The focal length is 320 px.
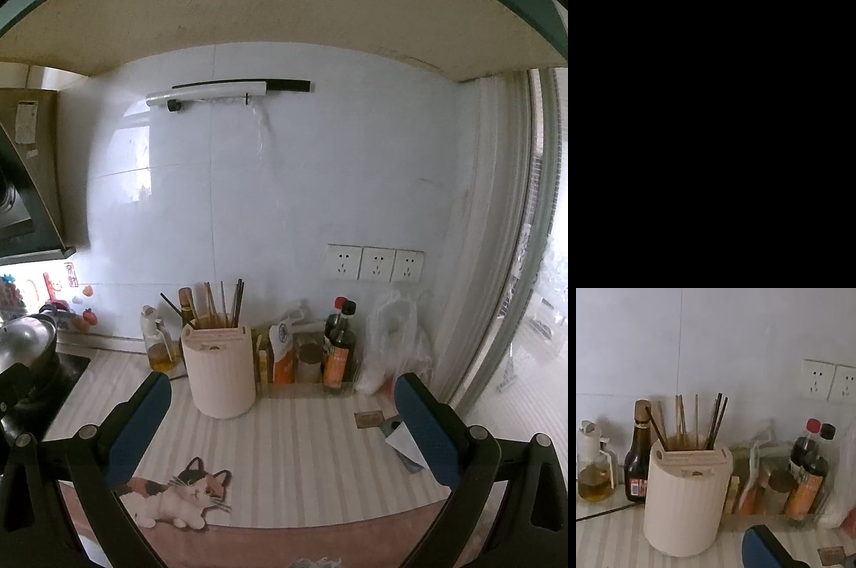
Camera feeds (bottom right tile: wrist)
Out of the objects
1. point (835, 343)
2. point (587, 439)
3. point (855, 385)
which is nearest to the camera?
point (587, 439)

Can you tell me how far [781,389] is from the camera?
2.179ft

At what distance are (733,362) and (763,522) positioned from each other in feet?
1.136

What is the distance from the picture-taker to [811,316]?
0.592 m

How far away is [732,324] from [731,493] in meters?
0.319

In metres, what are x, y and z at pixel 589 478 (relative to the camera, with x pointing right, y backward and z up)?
(-0.261, -0.621, -0.107)

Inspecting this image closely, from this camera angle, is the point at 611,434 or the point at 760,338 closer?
the point at 760,338

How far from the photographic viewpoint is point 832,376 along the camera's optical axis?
667 millimetres

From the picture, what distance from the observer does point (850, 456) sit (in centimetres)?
63.0

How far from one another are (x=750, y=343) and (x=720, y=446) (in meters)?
0.204

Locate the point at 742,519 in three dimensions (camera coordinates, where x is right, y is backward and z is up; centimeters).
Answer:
(6.4, -67.3, -19.3)

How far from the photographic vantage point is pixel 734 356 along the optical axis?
0.611m

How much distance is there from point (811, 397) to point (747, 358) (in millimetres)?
179

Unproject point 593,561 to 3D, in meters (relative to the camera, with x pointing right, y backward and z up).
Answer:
(-0.213, -0.523, -0.251)

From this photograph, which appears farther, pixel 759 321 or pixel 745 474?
pixel 745 474

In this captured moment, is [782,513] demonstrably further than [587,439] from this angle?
Yes

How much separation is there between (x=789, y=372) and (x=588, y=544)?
1.737 ft

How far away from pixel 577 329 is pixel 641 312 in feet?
0.409

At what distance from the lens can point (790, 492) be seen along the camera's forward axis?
674mm

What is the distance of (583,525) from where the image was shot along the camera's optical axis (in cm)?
58.8

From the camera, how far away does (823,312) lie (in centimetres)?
59.0

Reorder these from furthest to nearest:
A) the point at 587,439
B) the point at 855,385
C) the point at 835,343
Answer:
1. the point at 855,385
2. the point at 835,343
3. the point at 587,439

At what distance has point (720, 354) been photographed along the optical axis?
604 millimetres
